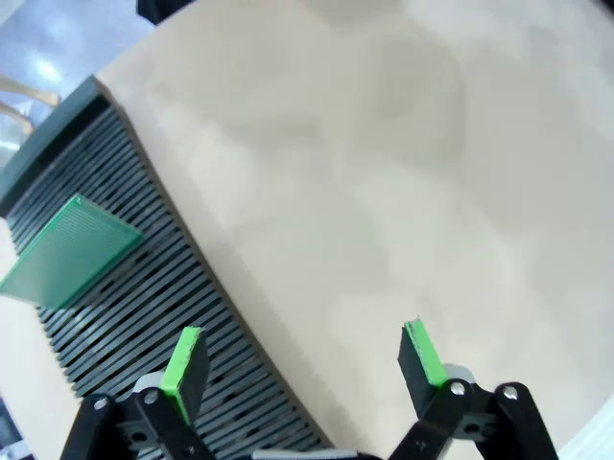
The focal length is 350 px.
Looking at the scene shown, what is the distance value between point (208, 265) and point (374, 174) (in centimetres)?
14.9

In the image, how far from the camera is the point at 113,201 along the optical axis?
0.262m

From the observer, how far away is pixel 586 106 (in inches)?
10.16

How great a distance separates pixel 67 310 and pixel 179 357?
222 mm

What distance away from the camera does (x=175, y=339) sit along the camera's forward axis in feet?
0.798

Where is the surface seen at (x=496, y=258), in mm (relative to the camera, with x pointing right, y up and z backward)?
(153, -19, -251)

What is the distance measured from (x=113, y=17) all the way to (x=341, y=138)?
1.798m

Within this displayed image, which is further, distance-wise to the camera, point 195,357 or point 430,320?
point 430,320

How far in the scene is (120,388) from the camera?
0.241 metres

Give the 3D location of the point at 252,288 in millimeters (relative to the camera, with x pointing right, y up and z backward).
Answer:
(-41, -41, -264)

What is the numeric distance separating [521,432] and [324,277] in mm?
196

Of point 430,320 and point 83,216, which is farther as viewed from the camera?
point 430,320

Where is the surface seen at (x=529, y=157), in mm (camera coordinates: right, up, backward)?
(197, 69, -258)

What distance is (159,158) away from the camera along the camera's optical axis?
286 millimetres

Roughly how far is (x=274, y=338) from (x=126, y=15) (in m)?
1.819

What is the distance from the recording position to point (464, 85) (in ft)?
0.890

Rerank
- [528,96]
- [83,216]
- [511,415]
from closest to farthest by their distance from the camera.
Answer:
[511,415]
[83,216]
[528,96]

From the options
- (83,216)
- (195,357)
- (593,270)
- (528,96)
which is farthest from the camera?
(528,96)

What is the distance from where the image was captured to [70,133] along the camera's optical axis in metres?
0.264

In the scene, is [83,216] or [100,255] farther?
[100,255]

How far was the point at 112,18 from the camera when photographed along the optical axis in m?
1.333

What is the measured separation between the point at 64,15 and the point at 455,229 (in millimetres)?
2332

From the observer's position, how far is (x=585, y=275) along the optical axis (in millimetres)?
241
